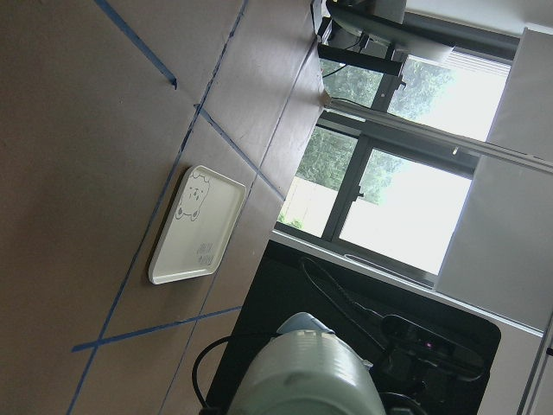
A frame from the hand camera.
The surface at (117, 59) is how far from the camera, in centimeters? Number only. 44.6
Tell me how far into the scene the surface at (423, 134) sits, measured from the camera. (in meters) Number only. 1.324
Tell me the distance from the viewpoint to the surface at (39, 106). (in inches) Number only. 14.7
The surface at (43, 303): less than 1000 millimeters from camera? Yes
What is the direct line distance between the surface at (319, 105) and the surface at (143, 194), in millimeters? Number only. 946
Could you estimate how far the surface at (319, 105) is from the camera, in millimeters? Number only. 1399
